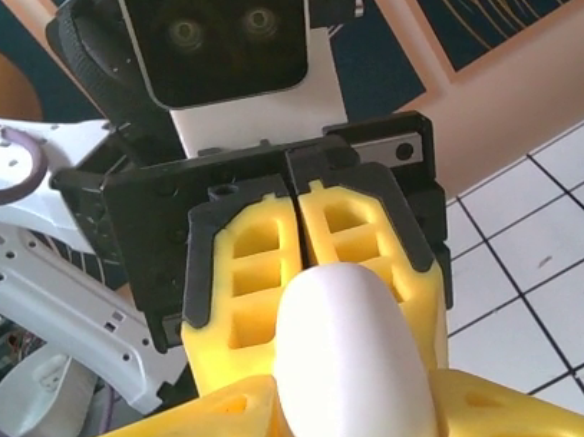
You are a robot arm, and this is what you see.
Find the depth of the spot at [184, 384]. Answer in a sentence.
The spot at [184, 384] lies at roughly 463 mm from the camera.
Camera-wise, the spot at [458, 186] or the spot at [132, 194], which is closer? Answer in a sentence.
Between the spot at [132, 194] and the spot at [458, 186], the nearer to the camera turns out to be the spot at [132, 194].
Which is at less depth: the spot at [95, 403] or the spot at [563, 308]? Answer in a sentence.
Of the spot at [95, 403] and the spot at [563, 308], the one in front from the camera's view is the spot at [563, 308].
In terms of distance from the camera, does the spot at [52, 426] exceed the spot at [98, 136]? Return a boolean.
true
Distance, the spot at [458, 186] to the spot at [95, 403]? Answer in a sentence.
A string stretched from the spot at [458, 186] to the spot at [95, 403] would measure 540 mm.
